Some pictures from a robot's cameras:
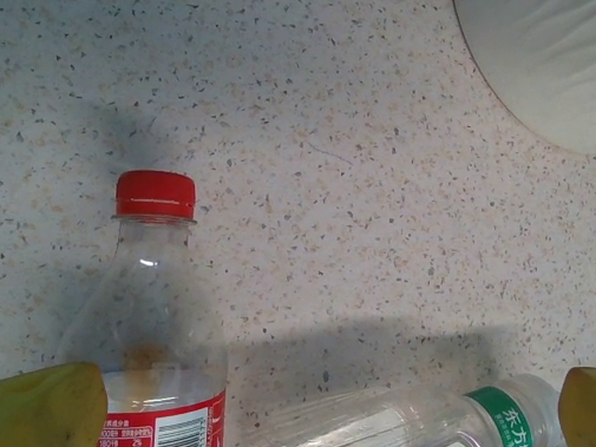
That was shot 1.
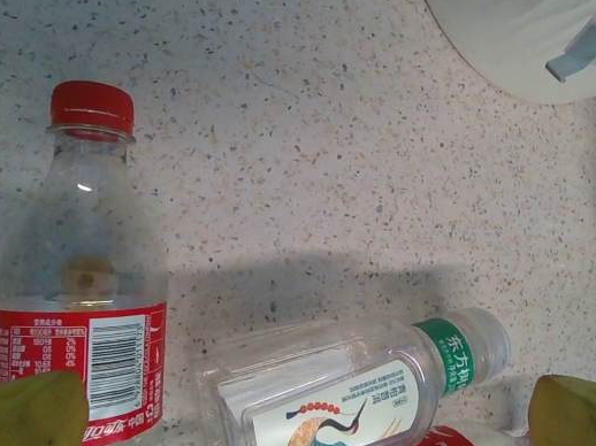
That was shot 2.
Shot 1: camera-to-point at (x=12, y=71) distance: 203 mm
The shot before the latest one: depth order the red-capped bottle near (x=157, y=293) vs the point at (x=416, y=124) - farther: the point at (x=416, y=124)
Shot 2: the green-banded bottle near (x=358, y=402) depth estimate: 185 mm
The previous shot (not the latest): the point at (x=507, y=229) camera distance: 284 mm
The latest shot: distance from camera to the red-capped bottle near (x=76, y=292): 149 mm
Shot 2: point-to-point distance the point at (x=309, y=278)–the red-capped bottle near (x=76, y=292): 125 mm
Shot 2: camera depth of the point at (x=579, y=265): 327 mm
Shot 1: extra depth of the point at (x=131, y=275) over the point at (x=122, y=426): 27 mm
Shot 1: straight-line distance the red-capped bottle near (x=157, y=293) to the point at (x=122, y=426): 48 mm
